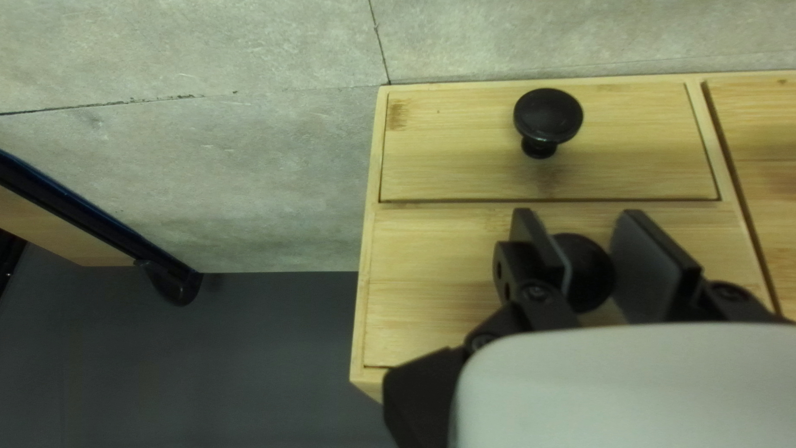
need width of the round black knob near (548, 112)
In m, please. 0.029 metres
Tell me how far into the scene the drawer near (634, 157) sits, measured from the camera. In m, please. 0.209 metres
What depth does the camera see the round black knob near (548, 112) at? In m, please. 0.196 metres
